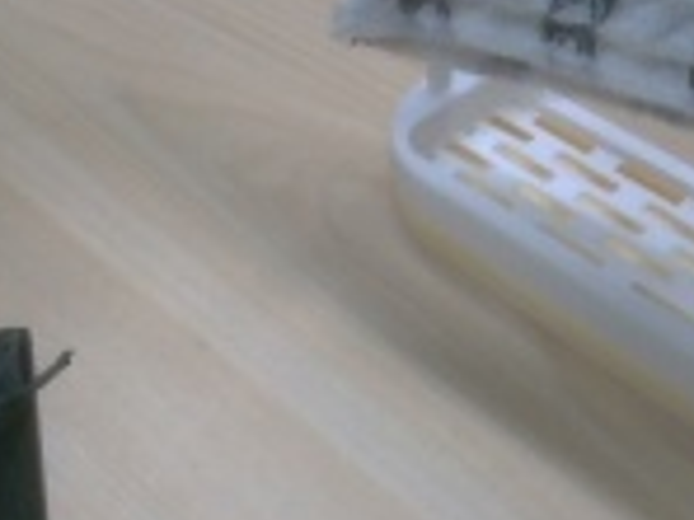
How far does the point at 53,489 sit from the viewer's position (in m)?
0.245

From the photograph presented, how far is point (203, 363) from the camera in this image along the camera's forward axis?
27.1 centimetres

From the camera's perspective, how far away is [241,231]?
0.305m

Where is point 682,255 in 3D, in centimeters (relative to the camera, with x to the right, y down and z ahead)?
(8.9, -0.1, 27.4)

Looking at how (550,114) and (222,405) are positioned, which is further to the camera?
(550,114)

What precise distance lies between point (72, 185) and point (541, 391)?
0.162m

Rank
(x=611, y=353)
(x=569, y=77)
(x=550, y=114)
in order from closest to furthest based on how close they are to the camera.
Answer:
(x=569, y=77), (x=611, y=353), (x=550, y=114)

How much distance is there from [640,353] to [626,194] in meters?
0.061

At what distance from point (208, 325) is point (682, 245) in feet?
0.426

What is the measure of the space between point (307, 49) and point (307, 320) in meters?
0.130

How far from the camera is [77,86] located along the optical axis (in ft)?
1.186

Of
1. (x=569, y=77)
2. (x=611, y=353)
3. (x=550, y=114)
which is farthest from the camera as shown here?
(x=550, y=114)

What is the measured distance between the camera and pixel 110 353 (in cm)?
27.5

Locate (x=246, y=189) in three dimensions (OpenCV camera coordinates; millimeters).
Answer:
(-31, -21, 319)

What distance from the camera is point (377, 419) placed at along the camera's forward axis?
0.255 m

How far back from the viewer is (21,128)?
34.6 centimetres

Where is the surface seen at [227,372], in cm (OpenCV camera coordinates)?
(-3.2, 3.0, 26.8)

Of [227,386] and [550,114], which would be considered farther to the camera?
[550,114]

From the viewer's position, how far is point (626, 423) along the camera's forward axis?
250 millimetres

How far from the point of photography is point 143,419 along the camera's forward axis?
259mm

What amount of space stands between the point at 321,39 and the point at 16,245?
0.136 metres

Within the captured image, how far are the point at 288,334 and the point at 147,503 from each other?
61mm
